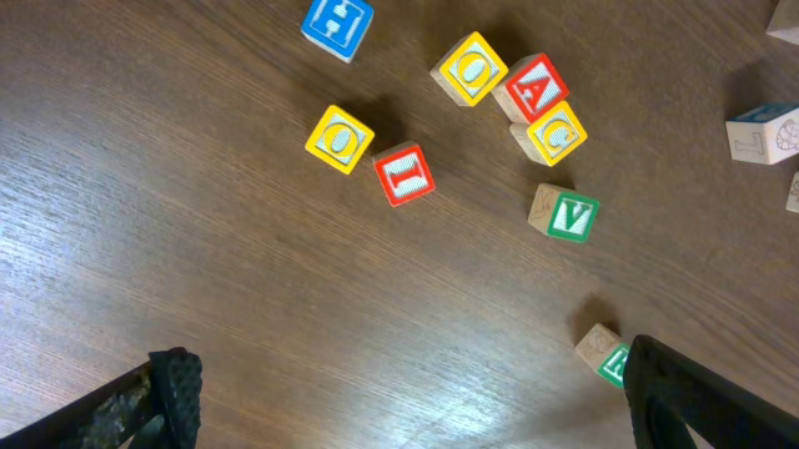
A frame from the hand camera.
Does the claw lie to the left of the blue cube at (337, 23) here? -> Nope
Which vertical direction in the frame gets the blue cube at (337, 23) over to the green-faced cube at (564, 211)? -> down
gripper needs to avoid the green-faced cube at (564, 211) — move left or right? -> left
